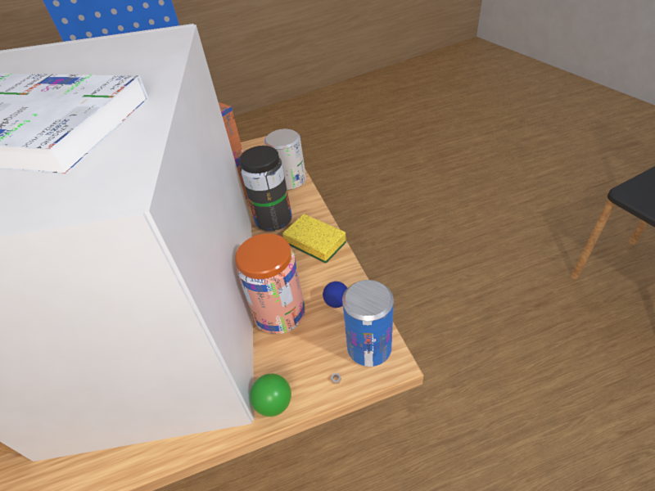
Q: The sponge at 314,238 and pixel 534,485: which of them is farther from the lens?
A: Pixel 534,485.
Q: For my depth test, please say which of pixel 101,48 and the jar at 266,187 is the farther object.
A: The jar at 266,187.
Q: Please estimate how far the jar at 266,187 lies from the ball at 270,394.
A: Approx. 14.3 inches.
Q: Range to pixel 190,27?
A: Approx. 23.6 inches.
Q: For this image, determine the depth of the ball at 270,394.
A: Approx. 21.3 inches.
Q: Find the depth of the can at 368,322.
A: Approx. 20.9 inches.
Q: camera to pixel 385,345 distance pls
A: Approx. 22.9 inches.
